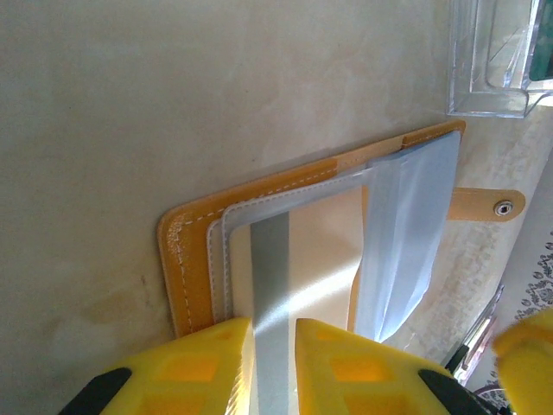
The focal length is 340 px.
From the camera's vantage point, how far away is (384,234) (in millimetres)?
134

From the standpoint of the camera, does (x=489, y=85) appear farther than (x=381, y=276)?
Yes

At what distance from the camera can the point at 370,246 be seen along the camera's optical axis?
0.129m

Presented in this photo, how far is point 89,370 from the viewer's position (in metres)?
0.070

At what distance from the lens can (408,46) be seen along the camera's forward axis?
0.118m

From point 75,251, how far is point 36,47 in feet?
0.108

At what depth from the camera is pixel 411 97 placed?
0.132 metres

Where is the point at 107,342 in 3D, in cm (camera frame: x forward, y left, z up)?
(7.1, 3.4, -2.8)

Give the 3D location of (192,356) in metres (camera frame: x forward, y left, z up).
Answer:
(0.071, 0.016, -0.030)

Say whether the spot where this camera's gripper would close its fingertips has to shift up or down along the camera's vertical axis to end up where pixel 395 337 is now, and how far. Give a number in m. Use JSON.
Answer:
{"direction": "down", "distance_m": 0.051}

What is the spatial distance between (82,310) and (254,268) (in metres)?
0.040

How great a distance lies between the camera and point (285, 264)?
0.097 meters

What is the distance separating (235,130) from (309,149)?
0.028 metres

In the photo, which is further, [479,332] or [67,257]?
[479,332]

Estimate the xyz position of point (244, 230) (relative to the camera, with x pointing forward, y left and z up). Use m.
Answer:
(0.083, 0.006, -0.005)

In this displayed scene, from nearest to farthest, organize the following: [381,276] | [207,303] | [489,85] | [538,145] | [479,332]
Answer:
1. [207,303]
2. [381,276]
3. [489,85]
4. [538,145]
5. [479,332]

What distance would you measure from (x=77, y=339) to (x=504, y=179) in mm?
365

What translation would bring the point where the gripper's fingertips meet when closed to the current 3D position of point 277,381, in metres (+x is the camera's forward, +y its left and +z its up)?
(0.019, -0.002, -0.023)

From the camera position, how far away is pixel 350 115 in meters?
0.107

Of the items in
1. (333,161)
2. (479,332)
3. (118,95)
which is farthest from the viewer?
(479,332)

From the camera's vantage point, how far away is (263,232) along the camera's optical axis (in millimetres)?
88

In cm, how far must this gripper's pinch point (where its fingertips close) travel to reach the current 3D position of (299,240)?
2.7

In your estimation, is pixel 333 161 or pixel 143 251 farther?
pixel 333 161

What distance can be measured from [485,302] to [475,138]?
420 millimetres

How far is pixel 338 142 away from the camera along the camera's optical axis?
107 millimetres

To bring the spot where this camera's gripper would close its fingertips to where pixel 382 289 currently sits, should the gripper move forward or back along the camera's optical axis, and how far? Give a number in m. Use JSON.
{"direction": "forward", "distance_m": 0.052}

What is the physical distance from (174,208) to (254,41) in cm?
4.0
